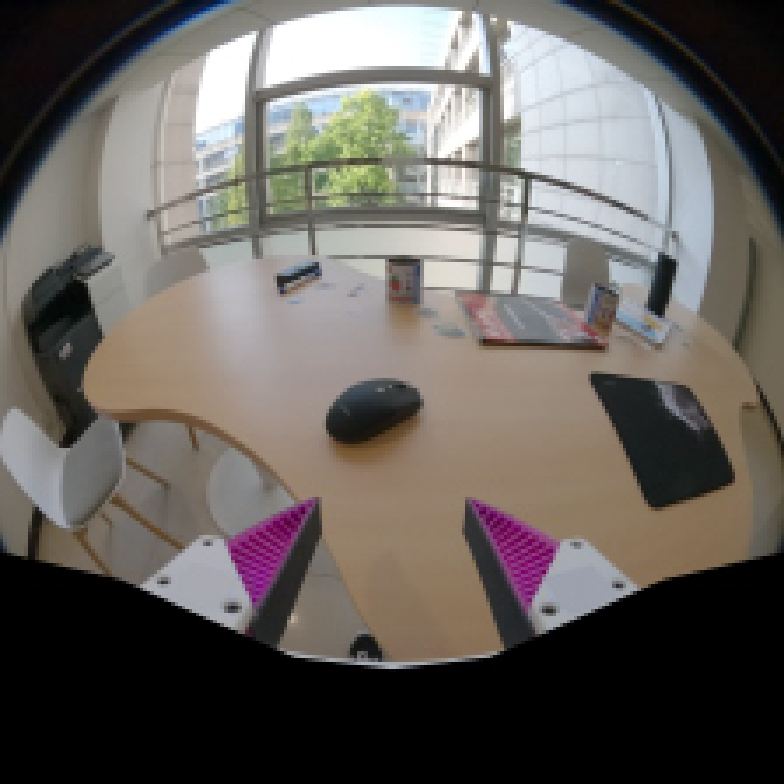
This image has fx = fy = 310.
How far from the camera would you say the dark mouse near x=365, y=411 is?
about 0.311 m
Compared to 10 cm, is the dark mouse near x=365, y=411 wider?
no
